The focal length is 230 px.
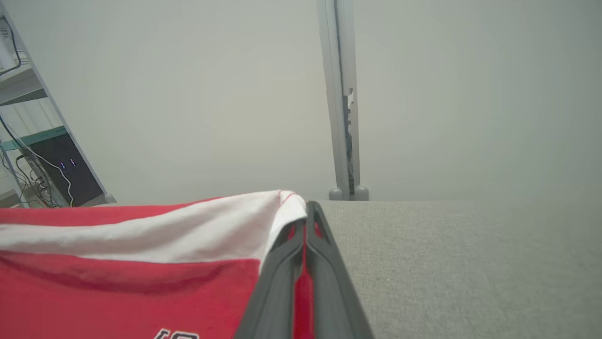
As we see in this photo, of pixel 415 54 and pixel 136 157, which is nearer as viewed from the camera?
pixel 415 54

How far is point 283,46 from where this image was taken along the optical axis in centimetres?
53.9

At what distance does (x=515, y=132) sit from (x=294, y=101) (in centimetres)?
50.4

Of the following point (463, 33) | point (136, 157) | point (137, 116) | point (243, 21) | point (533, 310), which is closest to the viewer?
point (533, 310)

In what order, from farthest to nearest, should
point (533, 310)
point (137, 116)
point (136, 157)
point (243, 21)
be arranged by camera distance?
point (136, 157) > point (137, 116) > point (243, 21) > point (533, 310)

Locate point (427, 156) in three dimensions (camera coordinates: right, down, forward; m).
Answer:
(0.311, -0.076, 0.566)

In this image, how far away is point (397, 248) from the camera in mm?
252

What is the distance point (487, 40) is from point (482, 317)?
0.518 m

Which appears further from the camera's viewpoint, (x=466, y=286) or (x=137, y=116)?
(x=137, y=116)

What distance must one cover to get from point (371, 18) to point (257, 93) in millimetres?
311

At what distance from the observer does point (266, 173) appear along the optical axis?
2.331ft

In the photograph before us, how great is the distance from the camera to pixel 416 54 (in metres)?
0.480

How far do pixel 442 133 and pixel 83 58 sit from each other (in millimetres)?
1054

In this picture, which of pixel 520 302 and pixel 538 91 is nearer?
pixel 520 302

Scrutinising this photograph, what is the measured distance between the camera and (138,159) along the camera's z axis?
2.713 feet

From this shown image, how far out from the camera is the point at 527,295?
0.182 m

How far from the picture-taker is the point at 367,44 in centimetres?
50.0

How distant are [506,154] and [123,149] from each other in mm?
1150

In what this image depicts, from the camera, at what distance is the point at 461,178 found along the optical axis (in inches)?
22.23

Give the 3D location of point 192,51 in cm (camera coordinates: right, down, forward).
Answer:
(-28.4, -35.5, 60.0)

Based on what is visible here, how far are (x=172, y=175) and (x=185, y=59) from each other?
393 mm

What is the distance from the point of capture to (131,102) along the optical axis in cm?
72.2

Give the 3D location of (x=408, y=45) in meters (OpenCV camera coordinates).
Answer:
(0.226, -0.296, 0.478)
